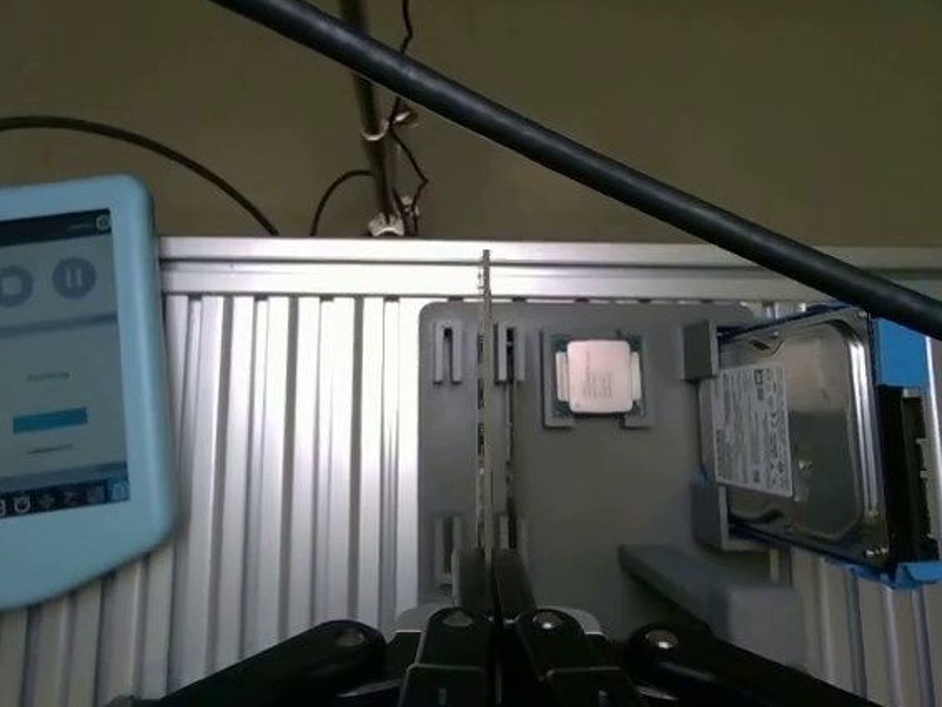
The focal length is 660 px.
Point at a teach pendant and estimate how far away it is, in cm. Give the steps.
Position in the image: (22, 383)
Edge pixels: (40, 185), (40, 599)
Apparent size = 599 − 185 = 414 px
Actual size ≈ 22.4 cm
Distance = focal length × actual size / apparent size = 660 × 22.4 / 414 = 35.7 cm
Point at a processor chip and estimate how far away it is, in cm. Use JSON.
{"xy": [603, 376], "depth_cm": 38.0}
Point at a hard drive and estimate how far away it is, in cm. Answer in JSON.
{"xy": [788, 433], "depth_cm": 29.6}
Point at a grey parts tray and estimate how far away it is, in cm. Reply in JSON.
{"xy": [573, 484], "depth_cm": 38.3}
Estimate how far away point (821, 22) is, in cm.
140.6
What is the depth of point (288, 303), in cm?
40.2
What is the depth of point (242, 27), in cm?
135.6
